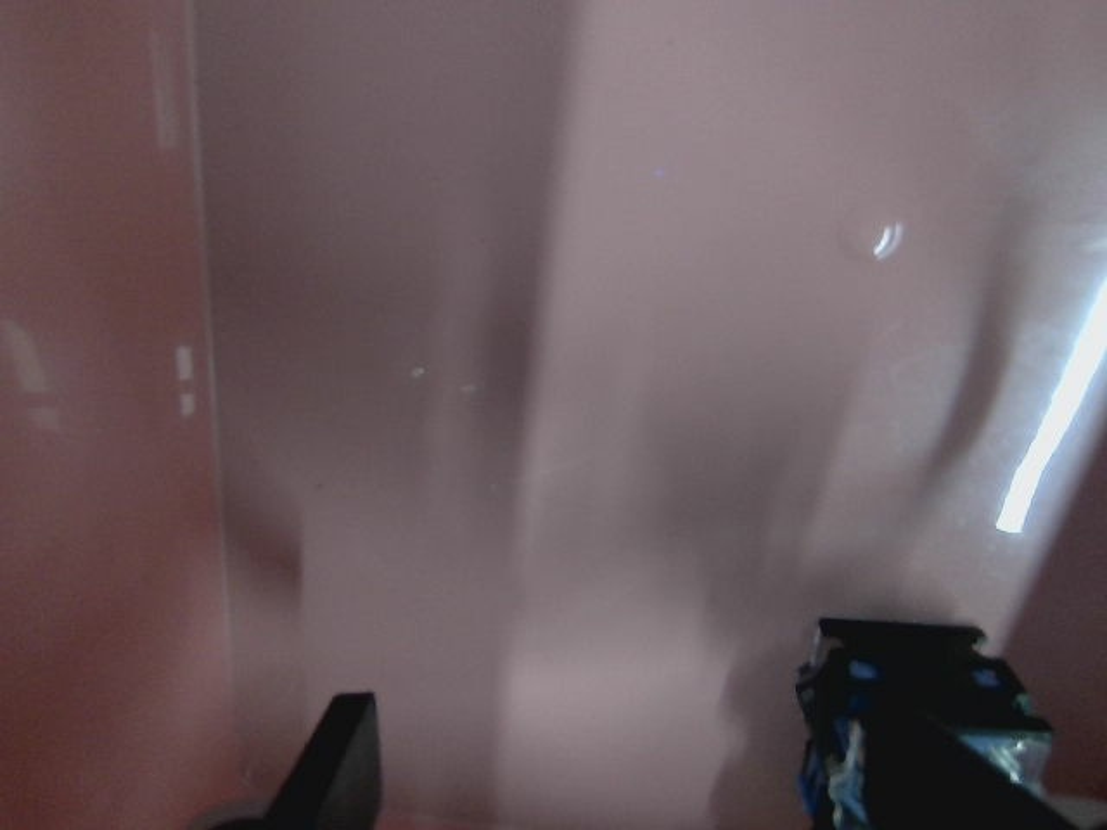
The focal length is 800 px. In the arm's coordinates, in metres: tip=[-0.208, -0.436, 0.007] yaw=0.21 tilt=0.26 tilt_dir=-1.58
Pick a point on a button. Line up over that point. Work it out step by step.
Button: pixel (927, 720)
Spot straight below the gripper: (616, 676)
Gap right in the picture ~ 0.049 m
Gap up in the picture ~ 0.020 m, ignoring height (the point only appears below the landing spot because of the viewpoint)
Picture right, in the arm's axes = (cos(yaw), sin(yaw)) = (cos(0.21), sin(0.21)) = (0.978, 0.208)
Picture up, in the arm's axes = (-sin(yaw), cos(yaw)) = (-0.208, 0.978)
Move = gap right * picture right + gap up * picture up = 0.049 * (0.978, 0.208) + 0.020 * (-0.208, 0.978) = (0.044, 0.030) m
Target = tip + move = (-0.208, -0.436) + (0.044, 0.030) = (-0.164, -0.406) m
Distance to move = sqrt(0.044**2 + 0.030**2) = 0.053 m
Lined up before the move (within 0.02 m)? 0.053 >= 0.02, so no
